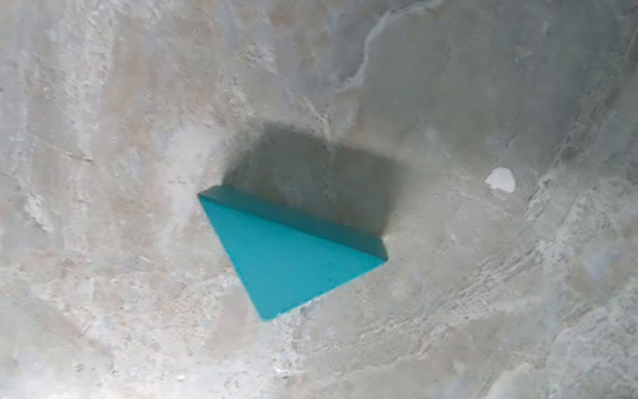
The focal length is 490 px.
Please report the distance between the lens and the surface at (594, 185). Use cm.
Estimated at 17 cm.
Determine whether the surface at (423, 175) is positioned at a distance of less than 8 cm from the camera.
No
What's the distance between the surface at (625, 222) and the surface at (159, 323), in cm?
Around 16 cm, point to point.
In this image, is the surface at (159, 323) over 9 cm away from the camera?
Yes
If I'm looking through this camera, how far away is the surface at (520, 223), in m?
Close to 0.17 m.
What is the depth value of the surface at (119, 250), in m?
0.17 m or so.
